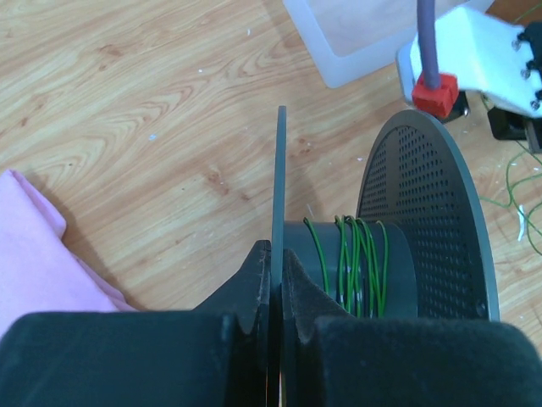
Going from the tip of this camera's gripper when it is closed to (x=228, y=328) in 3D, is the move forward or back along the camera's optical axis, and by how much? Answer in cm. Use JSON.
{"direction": "back", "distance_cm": 11.2}

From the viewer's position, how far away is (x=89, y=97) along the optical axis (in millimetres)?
377

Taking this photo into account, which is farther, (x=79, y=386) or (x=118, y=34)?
(x=118, y=34)

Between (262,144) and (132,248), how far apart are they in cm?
16.0

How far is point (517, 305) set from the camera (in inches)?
12.77

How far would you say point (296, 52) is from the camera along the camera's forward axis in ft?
1.225

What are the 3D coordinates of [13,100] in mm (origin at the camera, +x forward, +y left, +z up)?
(381, 267, 107)

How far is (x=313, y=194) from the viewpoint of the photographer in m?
0.350

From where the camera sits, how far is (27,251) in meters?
0.314

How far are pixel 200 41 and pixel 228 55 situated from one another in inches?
1.34

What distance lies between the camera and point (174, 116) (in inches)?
14.54

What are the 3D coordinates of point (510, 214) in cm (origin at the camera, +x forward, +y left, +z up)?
(33.7, -22.6, -1.1)

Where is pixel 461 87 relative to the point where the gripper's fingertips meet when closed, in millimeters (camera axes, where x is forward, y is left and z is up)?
(40, -97, 81)

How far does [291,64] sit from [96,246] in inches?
10.38

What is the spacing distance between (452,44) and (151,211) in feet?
0.931

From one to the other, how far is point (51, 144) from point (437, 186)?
37.0 centimetres

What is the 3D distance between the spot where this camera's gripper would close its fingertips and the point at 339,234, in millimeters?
42

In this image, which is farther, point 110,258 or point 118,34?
point 118,34

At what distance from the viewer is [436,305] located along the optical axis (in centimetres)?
14.3

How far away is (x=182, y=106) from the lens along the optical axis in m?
0.371

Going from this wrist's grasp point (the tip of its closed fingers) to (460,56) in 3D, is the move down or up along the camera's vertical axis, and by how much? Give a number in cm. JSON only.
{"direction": "up", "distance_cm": 9.7}

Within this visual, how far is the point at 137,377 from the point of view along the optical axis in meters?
0.031

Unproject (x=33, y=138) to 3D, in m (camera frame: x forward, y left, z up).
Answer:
(0.373, 0.241, 0.066)

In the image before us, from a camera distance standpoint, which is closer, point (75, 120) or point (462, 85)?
point (462, 85)

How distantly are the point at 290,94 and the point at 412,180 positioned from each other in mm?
225

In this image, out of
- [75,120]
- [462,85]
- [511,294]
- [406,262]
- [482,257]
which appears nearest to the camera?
[482,257]

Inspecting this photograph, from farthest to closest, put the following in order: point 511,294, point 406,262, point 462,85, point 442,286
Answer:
1. point 511,294
2. point 462,85
3. point 406,262
4. point 442,286
